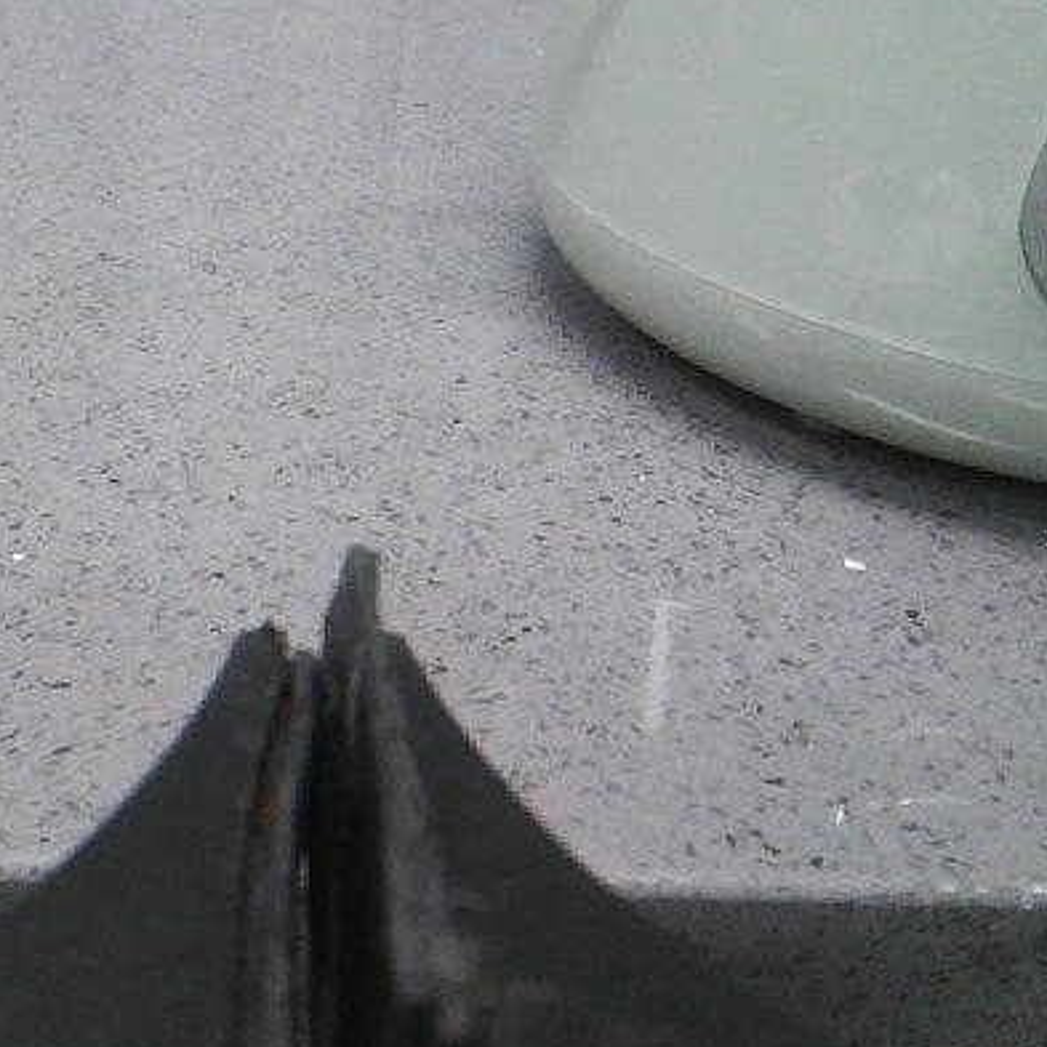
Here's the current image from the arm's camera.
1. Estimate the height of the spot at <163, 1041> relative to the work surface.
9.1 cm
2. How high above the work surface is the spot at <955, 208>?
6.5 cm
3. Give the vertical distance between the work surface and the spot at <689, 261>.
3.9 cm
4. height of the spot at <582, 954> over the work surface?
8.6 cm
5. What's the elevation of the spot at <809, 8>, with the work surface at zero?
9.3 cm
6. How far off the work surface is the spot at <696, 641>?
0.0 cm
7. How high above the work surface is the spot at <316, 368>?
0.0 cm
